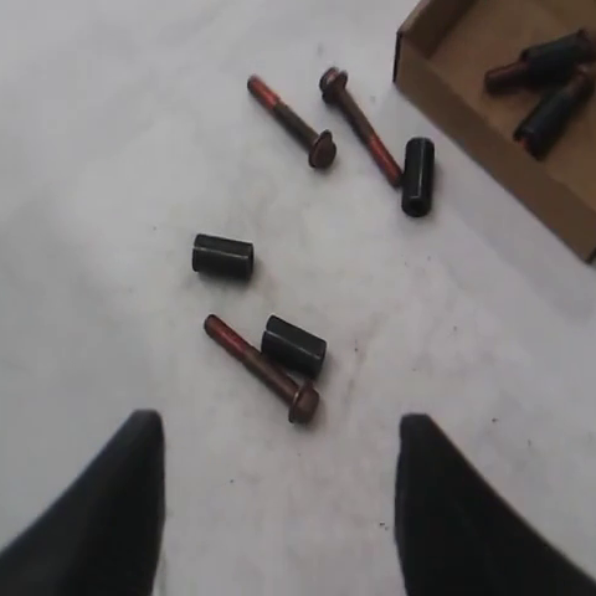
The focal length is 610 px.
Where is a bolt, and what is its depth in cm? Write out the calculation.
Location: (301, 400)
Edges: (227, 324), (313, 415)
Apparent size = sqrt((313 - 227)^2 + (415 - 324)^2) = 125 px
Actual size ≈ 6.1 cm
Depth = focal length * actual size / apparent size = 610 * 6.1 / 125 = 29.8 cm
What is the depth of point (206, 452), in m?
0.284
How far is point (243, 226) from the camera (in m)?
0.335
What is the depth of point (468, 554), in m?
0.078
